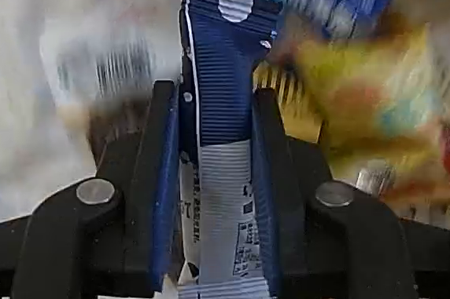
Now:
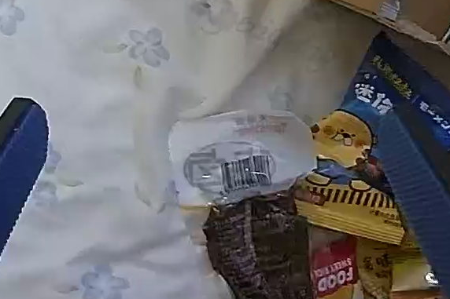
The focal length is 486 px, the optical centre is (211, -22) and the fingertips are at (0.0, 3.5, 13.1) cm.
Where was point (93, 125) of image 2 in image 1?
out of view
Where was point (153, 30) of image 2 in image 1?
out of view
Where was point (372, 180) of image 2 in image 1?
[276, 63]
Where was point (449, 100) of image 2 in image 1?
out of view
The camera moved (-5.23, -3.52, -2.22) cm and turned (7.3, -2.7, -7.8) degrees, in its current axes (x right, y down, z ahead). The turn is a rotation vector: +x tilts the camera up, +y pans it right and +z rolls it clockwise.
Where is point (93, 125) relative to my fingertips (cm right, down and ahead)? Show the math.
In image 1: out of view, so can't triangulate
Estimated depth ~ 22.1 cm
Right of the camera ~ -5.7 cm
Down from the camera ~ 7.1 cm
From the fingertips = (right, down, depth) - fingertips = (-5.7, 7.1, 22.1) - (0.0, 3.5, 13.1) = (-5.7, 3.6, 9.0) cm
Is that point where the fingertips would close? no
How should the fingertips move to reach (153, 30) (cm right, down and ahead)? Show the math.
In image 1: out of view, so can't triangulate
Estimated depth ~ 24.5 cm
Right of the camera = (x - centre x) * depth / focal length = (153 - 211) * 24.5 / 486 = -2.9 cm
Down from the camera = (y - centre y) * depth / focal length = (30 - (-22)) * 24.5 / 486 = 2.6 cm
From the fingertips = (right, down, depth) - fingertips = (-2.9, 2.6, 24.5) - (0.0, 3.5, 13.1) = (-2.9, -0.9, 11.4) cm
Is that point where the fingertips would close? no
